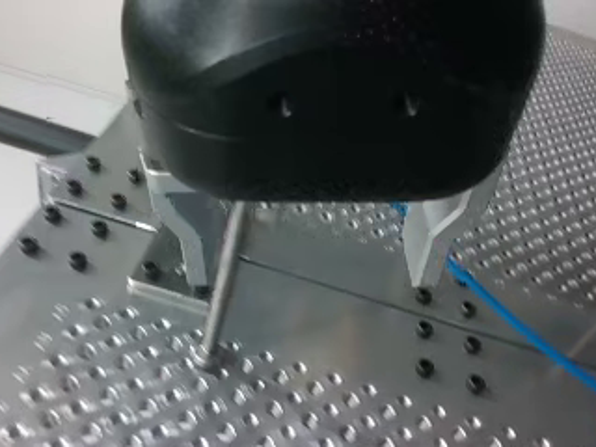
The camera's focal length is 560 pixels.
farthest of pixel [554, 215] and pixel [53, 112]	Pixel [53, 112]
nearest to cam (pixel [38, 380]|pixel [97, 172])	Pixel [38, 380]
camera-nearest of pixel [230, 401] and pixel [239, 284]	Pixel [230, 401]
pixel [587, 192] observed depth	21.7 inches
